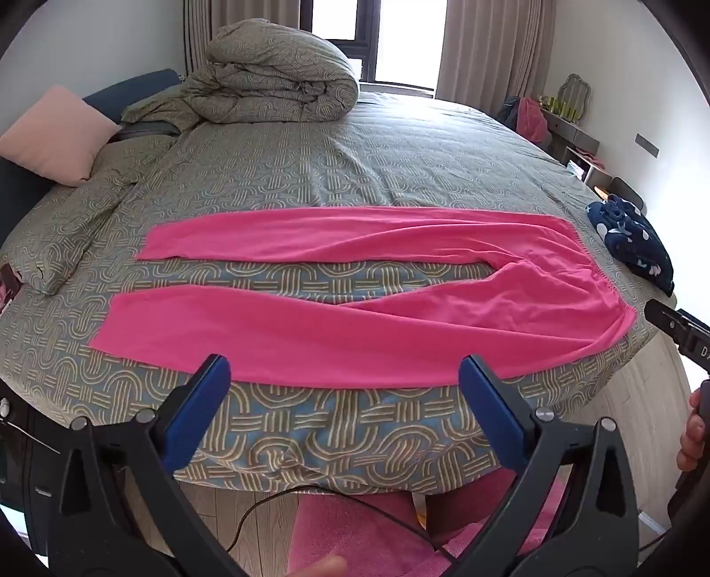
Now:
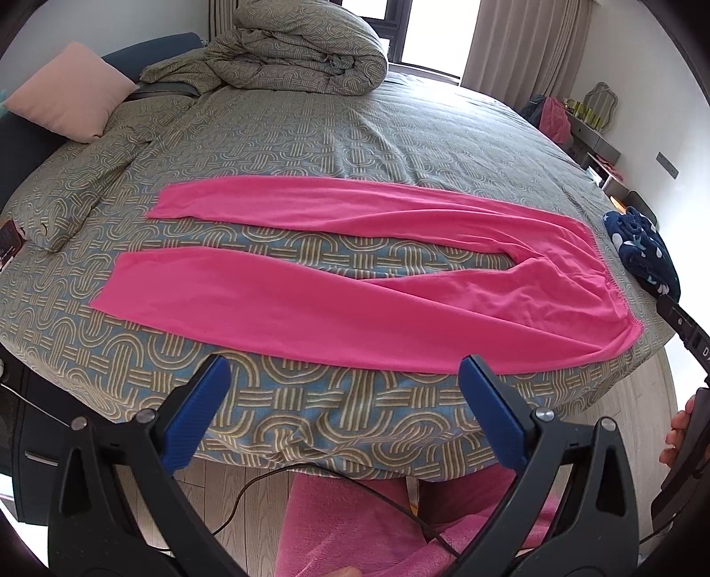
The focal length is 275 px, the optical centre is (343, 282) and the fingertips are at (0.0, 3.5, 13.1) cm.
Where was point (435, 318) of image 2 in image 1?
[414, 334]
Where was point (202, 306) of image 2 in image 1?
[193, 341]
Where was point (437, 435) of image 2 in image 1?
[428, 448]
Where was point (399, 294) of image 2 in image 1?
[376, 314]
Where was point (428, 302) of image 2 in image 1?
[406, 320]
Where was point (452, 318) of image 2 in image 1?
[431, 331]
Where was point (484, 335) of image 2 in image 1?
[466, 345]
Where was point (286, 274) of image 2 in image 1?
[269, 305]
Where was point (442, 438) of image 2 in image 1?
[434, 451]
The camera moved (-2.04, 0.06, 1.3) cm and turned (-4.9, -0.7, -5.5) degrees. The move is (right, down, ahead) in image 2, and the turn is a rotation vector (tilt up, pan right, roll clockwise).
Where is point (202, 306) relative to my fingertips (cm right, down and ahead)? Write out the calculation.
Match in image 1: (193, 341)
Lens distortion: too large to triangulate
Depth ≈ 25.7 cm
Right of the camera ≈ -14.5 cm
Down from the camera ≈ 2.6 cm
Offset = (right, down, depth) - fingertips = (-14.5, 2.6, 25.7) - (0.0, 3.5, 13.1) = (-14.5, -0.9, 12.6) cm
Between the fingers? no
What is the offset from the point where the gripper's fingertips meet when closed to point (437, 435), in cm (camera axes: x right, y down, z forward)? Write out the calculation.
Match in image 1: (428, 448)
Lens distortion: too large to triangulate
Depth ≈ 20.7 cm
Right of the camera ≈ 8.4 cm
Down from the camera ≈ 13.7 cm
Offset = (right, down, depth) - fingertips = (8.4, 13.7, 20.7) - (0.0, 3.5, 13.1) = (8.4, 10.2, 7.6) cm
Between the fingers? no
